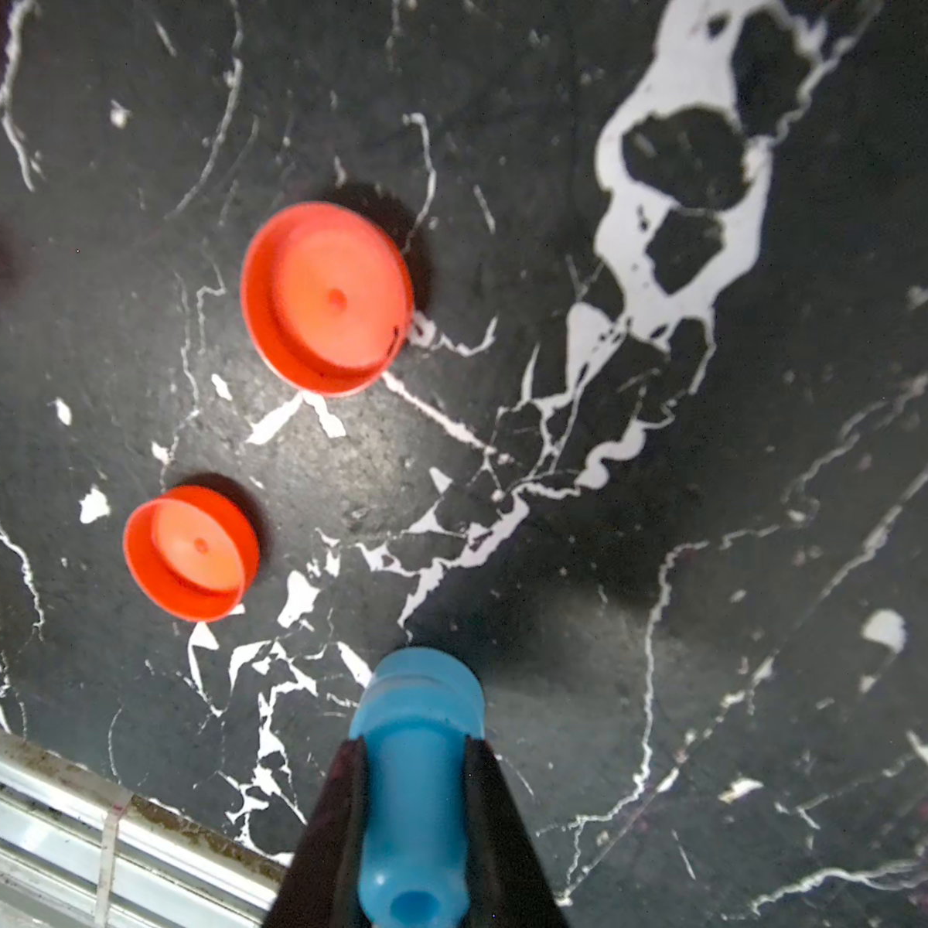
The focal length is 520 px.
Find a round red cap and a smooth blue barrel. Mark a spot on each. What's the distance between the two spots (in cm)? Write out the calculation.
Round red cap: at (325, 278), depth ≈ 8.3 cm
Smooth blue barrel: at (417, 717), depth ≈ 9.1 cm
Offset across the image ≈ 7.0 cm
Depth offset = 9.1 − 8.3 = 0.8 cm
Straight-line distance = √(offset across the image² + depth offset²) = √(7.0² + 0.8²) = 7.0 cm
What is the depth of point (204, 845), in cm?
15.7
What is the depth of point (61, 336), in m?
0.100
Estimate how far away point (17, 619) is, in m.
0.133
